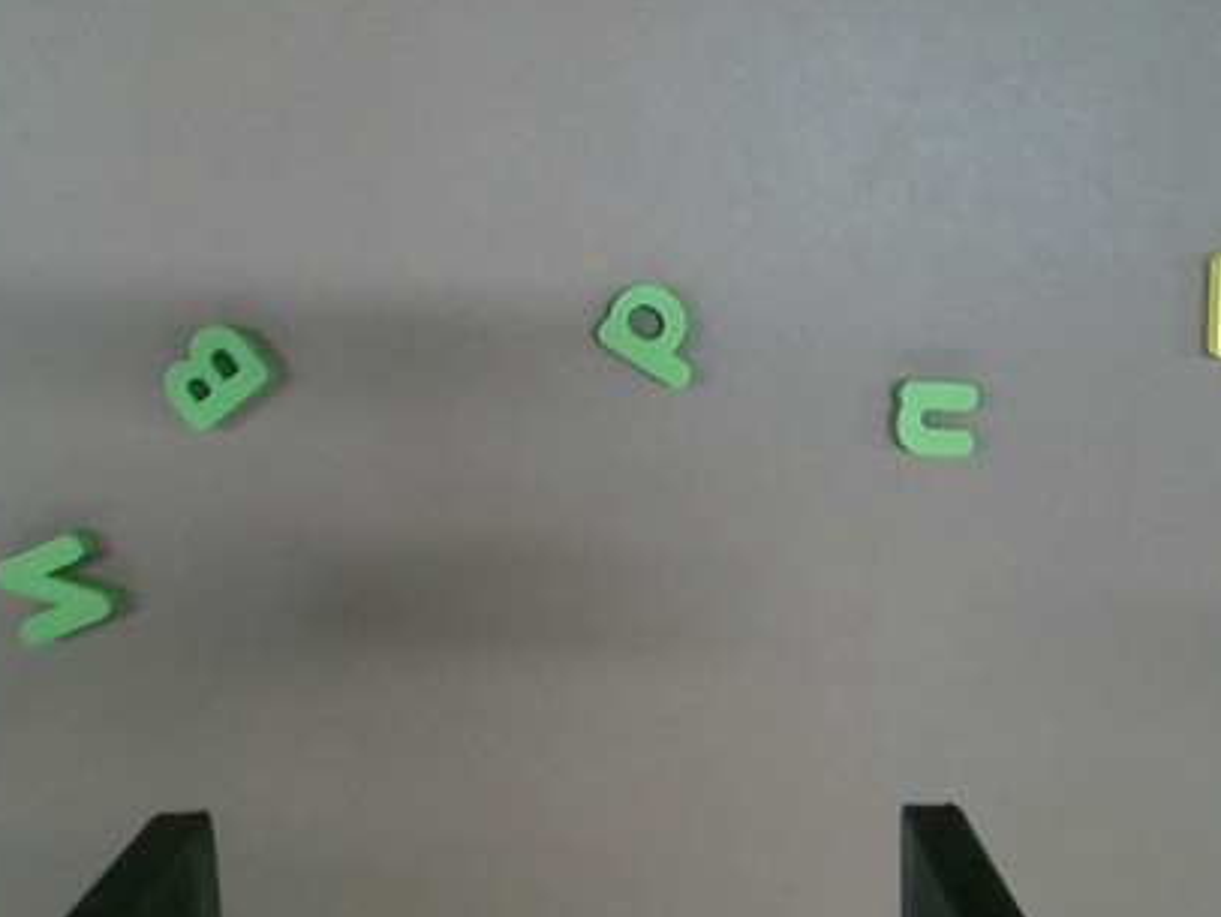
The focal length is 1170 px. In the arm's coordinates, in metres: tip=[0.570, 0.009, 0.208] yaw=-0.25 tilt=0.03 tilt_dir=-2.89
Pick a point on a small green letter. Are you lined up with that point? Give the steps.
Small green letter: at (648, 350)
Going straight down, the gripper lands at: (615, 501)
Error right in the picture ≈ 0.011 m
Error up in the picture ≈ 0.049 m
Picture right, in the arm's axes = (cos(yaw), sin(yaw)) = (cos(-0.25), sin(-0.25)) = (0.969, -0.247)
Picture up, in the arm's axes = (-sin(yaw), cos(yaw)) = (0.247, 0.969)
Move = error right × picture right + error up × picture up = 0.011 × (0.969, -0.247) + 0.049 × (0.247, 0.969) = (0.023, 0.045) m
New position = tip + move = (0.570, 0.009) + (0.023, 0.045) = (0.593, 0.054) m
Length of the move = √(0.023² + 0.045²) = 0.051 m
Lined up (within 0.02 m)? 0.051 ≥ 0.02, so no
